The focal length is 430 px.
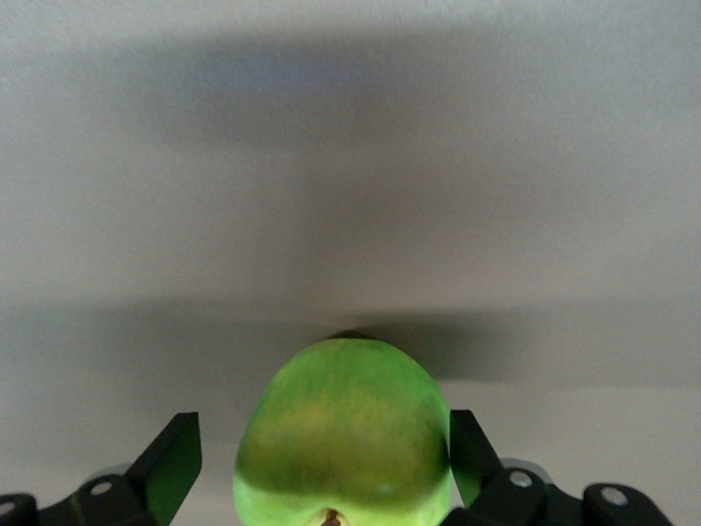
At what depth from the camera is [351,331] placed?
175 millimetres

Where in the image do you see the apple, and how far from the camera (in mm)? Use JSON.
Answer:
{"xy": [343, 433], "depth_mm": 126}

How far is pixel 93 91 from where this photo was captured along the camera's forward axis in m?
0.139

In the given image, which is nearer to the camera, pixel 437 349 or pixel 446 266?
pixel 446 266

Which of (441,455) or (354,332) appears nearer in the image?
(441,455)

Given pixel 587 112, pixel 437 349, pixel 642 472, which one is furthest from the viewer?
pixel 642 472

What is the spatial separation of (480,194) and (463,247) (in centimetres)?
2.0

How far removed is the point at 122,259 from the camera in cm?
17.3

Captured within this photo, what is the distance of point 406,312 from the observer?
0.545 ft

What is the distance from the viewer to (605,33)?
11.1cm

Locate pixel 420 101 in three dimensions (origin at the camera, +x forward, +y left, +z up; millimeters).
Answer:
(126, -20, 49)

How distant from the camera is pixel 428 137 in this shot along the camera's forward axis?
13.1cm

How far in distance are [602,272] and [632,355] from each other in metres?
0.042

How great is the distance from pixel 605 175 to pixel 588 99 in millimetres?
24

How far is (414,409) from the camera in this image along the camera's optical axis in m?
0.138

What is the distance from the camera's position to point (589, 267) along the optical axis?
146 mm

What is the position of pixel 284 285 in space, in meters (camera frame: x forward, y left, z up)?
(0.168, 0.027, -0.008)

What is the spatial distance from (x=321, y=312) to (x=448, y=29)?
0.357ft
